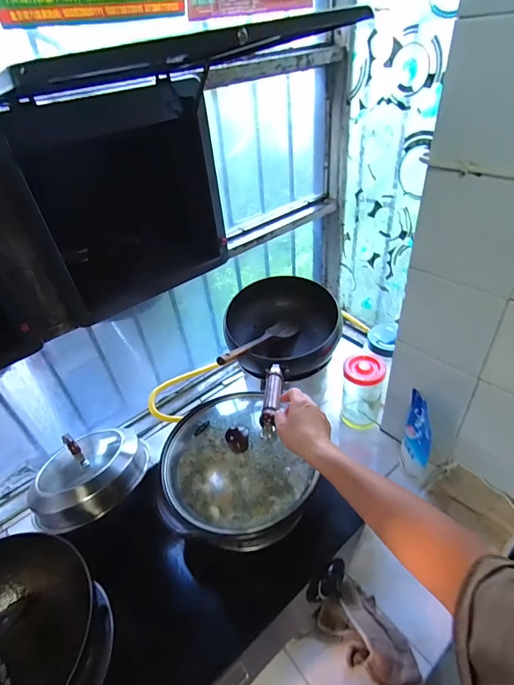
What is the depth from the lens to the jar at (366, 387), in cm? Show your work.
Opposite edges: (364, 353), (361, 429)
Actual size across the line of sight ~ 17.1 cm
Size in pixels = sqrt((364 - 361)**2 + (429 - 353)**2) = 76 px
Focal length ~ 370 px
Depth = focal length * actual size / size in pixels = 370 * 17.1 / 76 = 83.3 cm
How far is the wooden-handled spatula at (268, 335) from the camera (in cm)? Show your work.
Opposite edges: (216, 360), (295, 326)
Actual size across the line of sight ~ 19.0 cm
Size in pixels = sqrt((295 - 216)**2 + (360 - 326)**2) = 86 px
Depth = focal length * actual size / size in pixels = 370 * 19.0 / 86 = 81.7 cm
